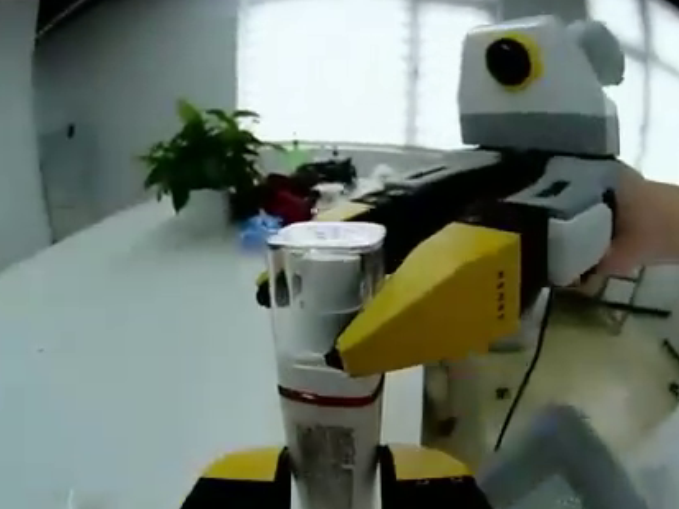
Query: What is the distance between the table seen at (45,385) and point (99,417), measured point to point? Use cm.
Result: 13.7
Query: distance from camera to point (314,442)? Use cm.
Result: 8.5
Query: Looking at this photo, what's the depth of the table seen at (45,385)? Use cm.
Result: 33.4
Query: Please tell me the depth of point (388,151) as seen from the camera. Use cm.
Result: 205.3
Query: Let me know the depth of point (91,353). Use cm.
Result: 41.4
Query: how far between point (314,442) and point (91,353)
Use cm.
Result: 50.3
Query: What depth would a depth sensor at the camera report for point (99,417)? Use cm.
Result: 30.6
